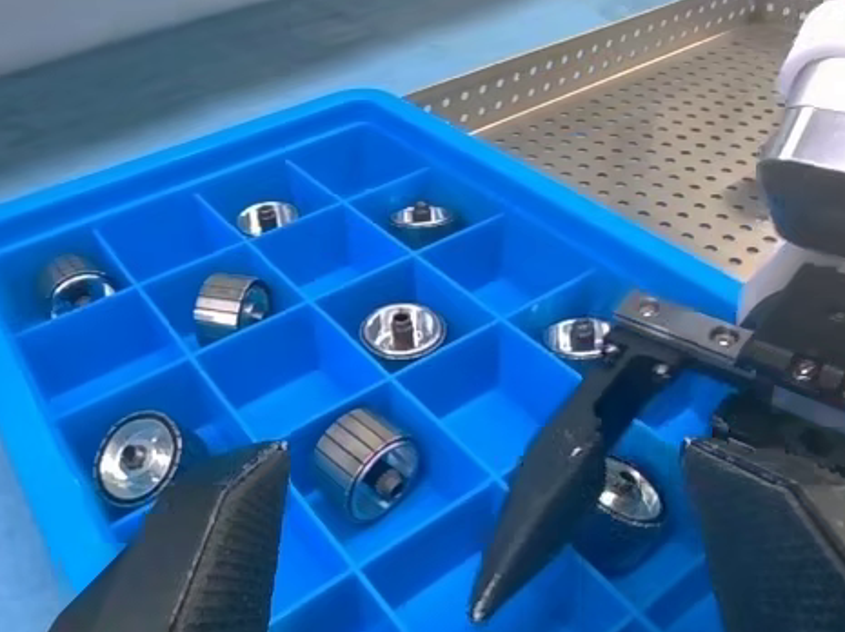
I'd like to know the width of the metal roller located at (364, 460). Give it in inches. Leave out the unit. 1.4
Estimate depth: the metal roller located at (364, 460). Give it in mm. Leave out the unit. 233
